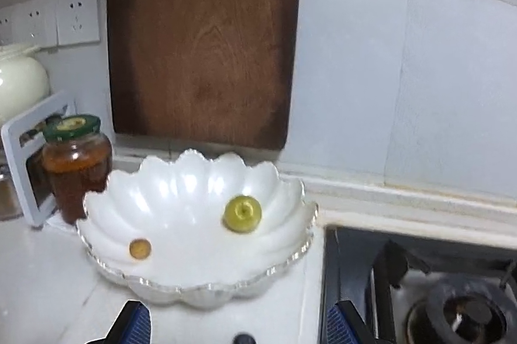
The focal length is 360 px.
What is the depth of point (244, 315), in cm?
36.6
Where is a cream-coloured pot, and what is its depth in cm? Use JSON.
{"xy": [0, 83], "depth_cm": 40.6}
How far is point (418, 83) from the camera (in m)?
0.42
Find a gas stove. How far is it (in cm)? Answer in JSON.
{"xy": [491, 320], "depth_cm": 28.7}
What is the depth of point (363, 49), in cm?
41.9
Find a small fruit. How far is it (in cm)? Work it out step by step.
Pixel: (244, 212)
Endpoints: (224, 211), (261, 217)
Size in pixels = √((261 − 224)² + (217 − 211)²) = 37 px
Real size ≈ 4.6 cm
Depth = focal length × real size / size in pixels = 360 × 4.6 / 37 = 44.8 cm
